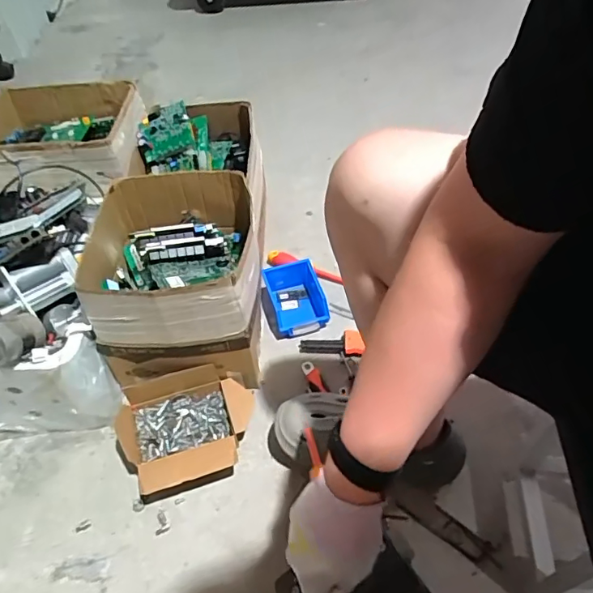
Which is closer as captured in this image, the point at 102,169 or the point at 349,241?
the point at 349,241

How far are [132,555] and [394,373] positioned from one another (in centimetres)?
57.0

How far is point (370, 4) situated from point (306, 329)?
155.8 cm

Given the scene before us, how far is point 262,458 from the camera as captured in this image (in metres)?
0.832

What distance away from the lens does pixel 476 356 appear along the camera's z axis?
40.9cm

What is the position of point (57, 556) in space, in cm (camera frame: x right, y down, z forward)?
(-35.8, 39.1, 74.0)

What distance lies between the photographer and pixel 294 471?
0.803 m

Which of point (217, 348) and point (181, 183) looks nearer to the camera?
point (217, 348)

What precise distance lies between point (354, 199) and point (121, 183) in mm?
537

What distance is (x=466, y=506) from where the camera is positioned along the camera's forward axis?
2.455 feet

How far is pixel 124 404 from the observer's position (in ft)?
2.795

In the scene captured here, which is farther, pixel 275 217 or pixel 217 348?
pixel 275 217

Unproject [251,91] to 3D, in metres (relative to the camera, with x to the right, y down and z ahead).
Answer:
(-0.156, -0.713, 1.712)

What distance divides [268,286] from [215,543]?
501 mm

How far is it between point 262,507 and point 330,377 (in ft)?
0.840

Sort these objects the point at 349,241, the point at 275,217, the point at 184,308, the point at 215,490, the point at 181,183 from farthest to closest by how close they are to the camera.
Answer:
1. the point at 275,217
2. the point at 181,183
3. the point at 215,490
4. the point at 184,308
5. the point at 349,241

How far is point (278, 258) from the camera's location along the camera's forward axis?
108.8 centimetres

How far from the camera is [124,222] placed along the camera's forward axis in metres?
0.898

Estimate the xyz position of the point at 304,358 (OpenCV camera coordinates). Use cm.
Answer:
(1.5, 11.8, 94.2)

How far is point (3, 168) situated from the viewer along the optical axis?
0.927 m

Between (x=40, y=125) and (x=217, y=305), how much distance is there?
26.81 inches

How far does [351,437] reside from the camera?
16.97 inches

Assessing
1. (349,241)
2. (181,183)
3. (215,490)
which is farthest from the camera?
(181,183)
